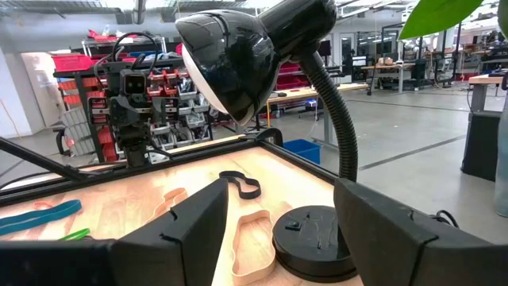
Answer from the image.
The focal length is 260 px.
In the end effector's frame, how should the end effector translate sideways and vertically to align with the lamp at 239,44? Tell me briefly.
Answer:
You'd move 2.7 cm left and 5.9 cm up.
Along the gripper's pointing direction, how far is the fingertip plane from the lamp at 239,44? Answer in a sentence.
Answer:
In the pointing direction, the distance still to close between the jaws and the lamp at 239,44 is 17.5 cm.
